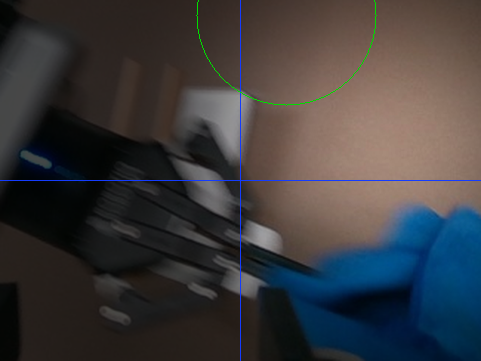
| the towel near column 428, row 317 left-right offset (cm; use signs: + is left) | -9.9 |
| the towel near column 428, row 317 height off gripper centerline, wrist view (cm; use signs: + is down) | +2.0 |
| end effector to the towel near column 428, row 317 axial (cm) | 3.4 |
